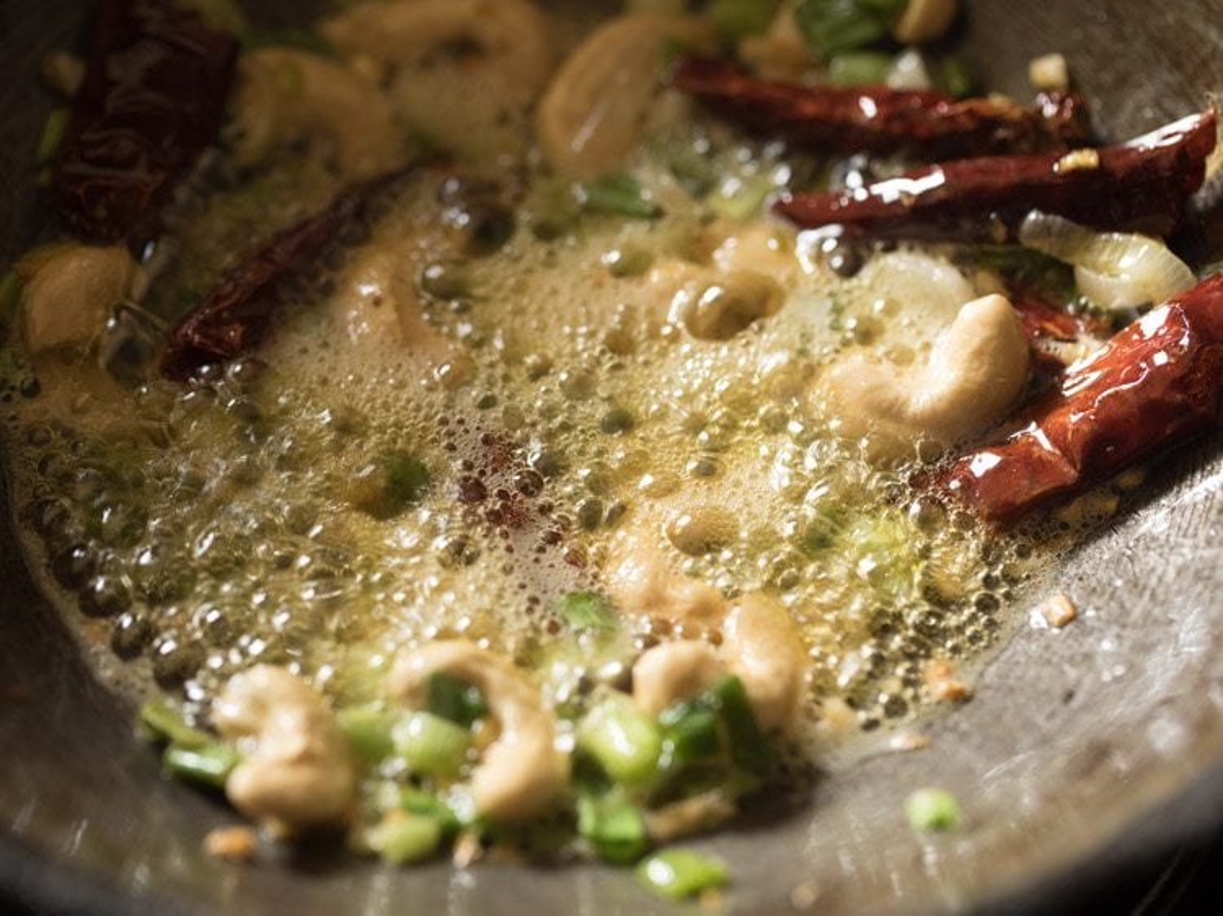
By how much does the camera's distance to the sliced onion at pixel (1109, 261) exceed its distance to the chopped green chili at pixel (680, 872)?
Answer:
around 4.1 centimetres
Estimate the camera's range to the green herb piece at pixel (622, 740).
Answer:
around 21.7 centimetres
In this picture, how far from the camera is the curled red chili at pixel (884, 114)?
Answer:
around 26.4 centimetres
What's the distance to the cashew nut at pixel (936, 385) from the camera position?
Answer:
around 23.8 centimetres
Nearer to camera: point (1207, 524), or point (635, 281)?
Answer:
point (1207, 524)
